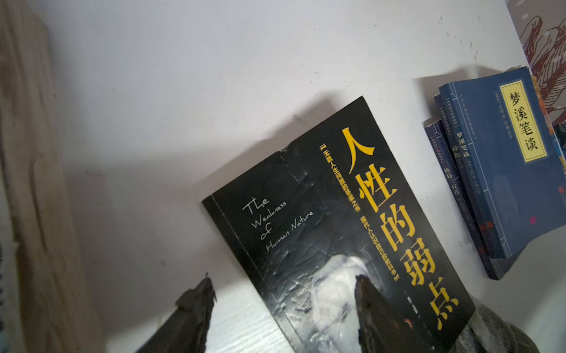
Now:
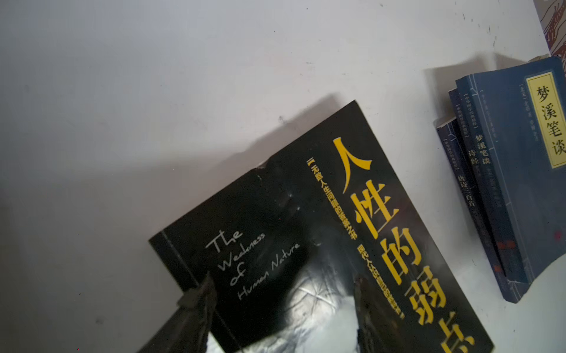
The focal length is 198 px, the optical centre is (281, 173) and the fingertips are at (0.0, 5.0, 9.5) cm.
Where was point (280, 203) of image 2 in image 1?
[298, 179]
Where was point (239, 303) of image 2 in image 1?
[267, 253]
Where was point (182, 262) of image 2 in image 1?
[225, 219]
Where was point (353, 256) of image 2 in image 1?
[356, 225]
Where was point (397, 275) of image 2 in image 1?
[394, 243]
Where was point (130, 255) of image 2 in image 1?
[187, 213]
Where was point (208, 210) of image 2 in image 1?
[243, 181]
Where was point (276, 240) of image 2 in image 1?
[294, 208]
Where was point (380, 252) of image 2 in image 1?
[379, 223]
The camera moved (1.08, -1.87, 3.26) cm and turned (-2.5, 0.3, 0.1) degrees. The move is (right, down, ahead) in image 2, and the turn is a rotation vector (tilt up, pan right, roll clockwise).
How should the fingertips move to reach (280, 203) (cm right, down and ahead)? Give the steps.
In image 1: (298, 179)
Lens distortion: small
Without the rotation = (298, 179) rotated by (2.5, -0.3, -0.1) degrees = (297, 170)
Parallax in y = 170 - 203 = -33 px
Pixels from centre = 170 - 173 = -3 px
Depth = (focal length * move down - pixels from centre * move ahead) / parallax = (198 * (-1.87) - (-3) * 3.26) / (-33) = (-370.26 - (-9.78)) / (-33) = -360.48 / (-33) = 10.9 cm
Right of the camera ~ -0.1 cm
Down from the camera ~ 1.5 cm
From the fingertips = (right, down, depth) - fingertips = (-0.1, 1.5, 10.9) - (0.0, 5.0, 9.5) = (-0.1, -3.5, 1.4) cm
Is that point where the fingertips would close? no
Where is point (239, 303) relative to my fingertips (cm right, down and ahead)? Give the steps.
In image 1: (267, 253)
Lens distortion: small
Without the rotation = (267, 253) rotated by (2.5, -0.3, -0.1) degrees = (266, 243)
Parallax in y = 243 - 303 = -60 px
Pixels from centre = 243 - 173 = 70 px
Depth = (focal length * move down - pixels from centre * move ahead) / parallax = (198 * (-1.87) - 70 * 3.26) / (-60) = (-370.26 - 228.2) / (-60) = -598.46 / (-60) = 10.0 cm
Right of the camera ~ -2.1 cm
Down from the camera ~ 6.1 cm
From the fingertips = (right, down, depth) - fingertips = (-2.1, 6.1, 10.0) - (0.0, 5.0, 9.5) = (-2.1, 1.1, 0.5) cm
Is that point where the fingertips would close? maybe
